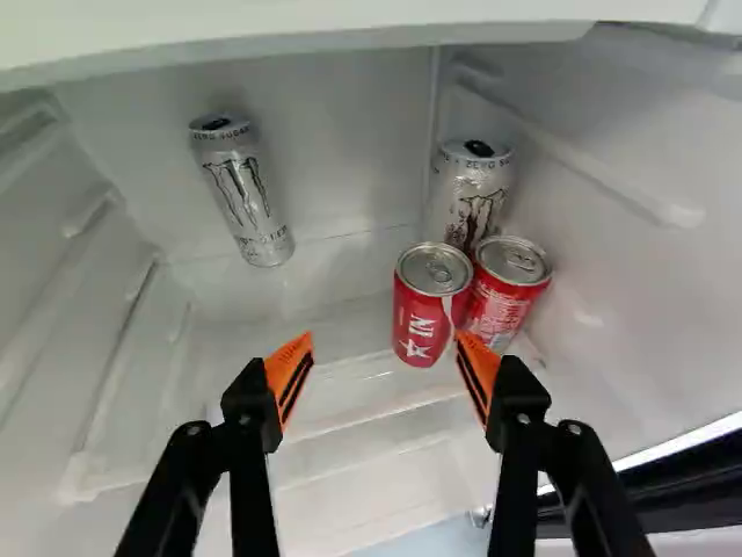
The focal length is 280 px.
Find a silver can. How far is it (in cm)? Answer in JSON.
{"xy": [223, 136], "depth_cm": 23.5}
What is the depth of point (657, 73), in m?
0.13
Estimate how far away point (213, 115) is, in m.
0.26
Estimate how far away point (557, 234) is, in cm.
20.8
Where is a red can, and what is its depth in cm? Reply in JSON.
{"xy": [434, 272], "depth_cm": 19.5}
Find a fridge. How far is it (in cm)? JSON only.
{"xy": [135, 310], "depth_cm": 29.9}
